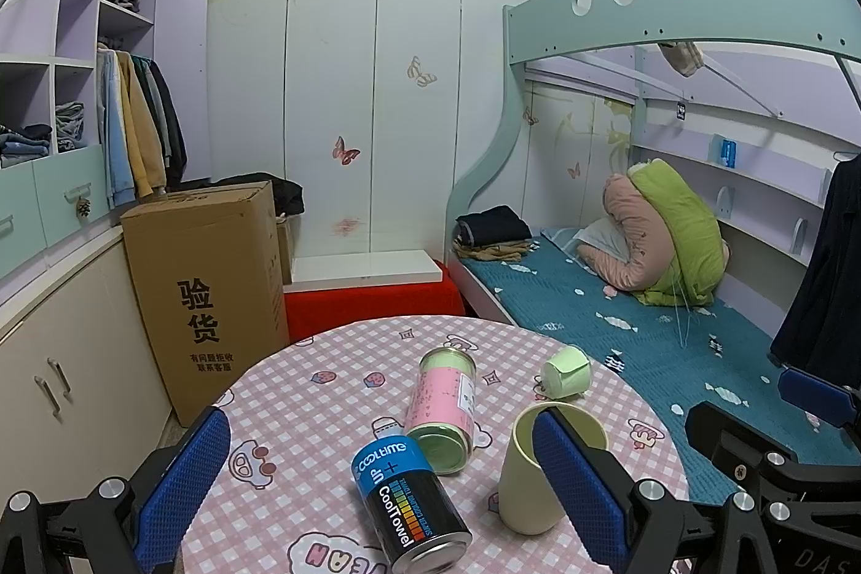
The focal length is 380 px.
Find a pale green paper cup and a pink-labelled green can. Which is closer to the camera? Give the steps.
Pale green paper cup: pixel (530, 507), depth: about 25.2 cm
Pink-labelled green can: pixel (441, 408), depth: about 34.4 cm
Depths: 25.2 < 34.4
Closer: pale green paper cup
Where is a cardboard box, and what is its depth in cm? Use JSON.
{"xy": [284, 233], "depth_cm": 145.1}
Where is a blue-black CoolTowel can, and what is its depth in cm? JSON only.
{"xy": [421, 530], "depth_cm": 23.2}
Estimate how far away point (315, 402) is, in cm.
45.4
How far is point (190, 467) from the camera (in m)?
0.084
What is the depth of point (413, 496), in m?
0.258
